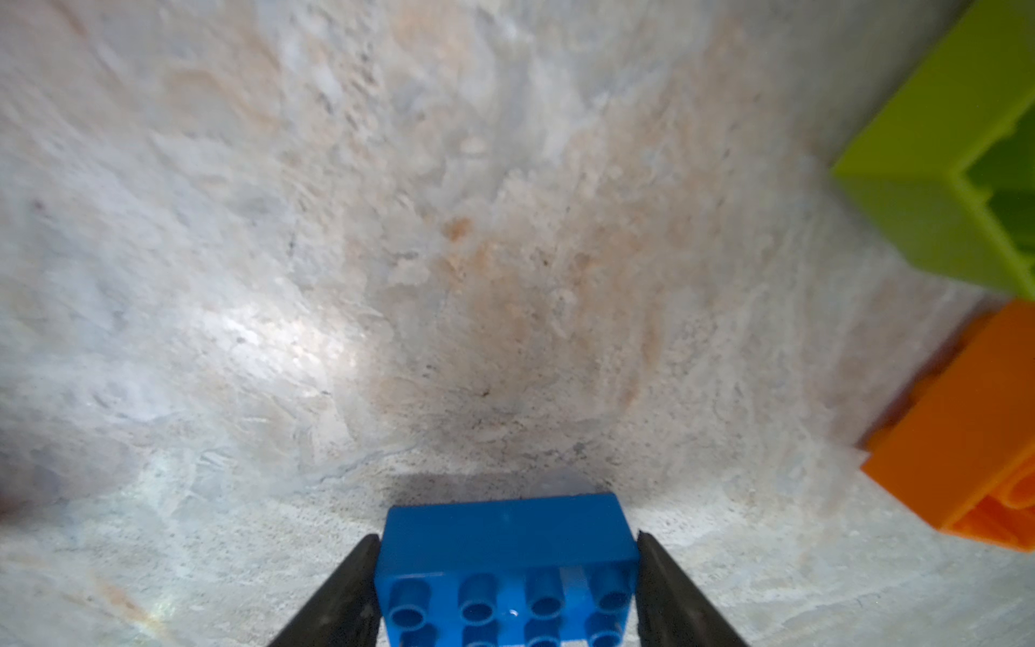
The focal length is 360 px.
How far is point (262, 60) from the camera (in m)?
0.058
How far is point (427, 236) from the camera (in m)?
0.071
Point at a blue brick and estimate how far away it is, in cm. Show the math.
Pixel: (497, 573)
Edge pixels: (375, 570), (637, 570)
Size in pixels = 637 - 375 = 262 px
Real size ≈ 6.1 cm
Distance from the camera = focal length · real size / size in pixels = 360 · 6.1 / 262 = 8.4 cm
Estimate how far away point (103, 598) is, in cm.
10.7
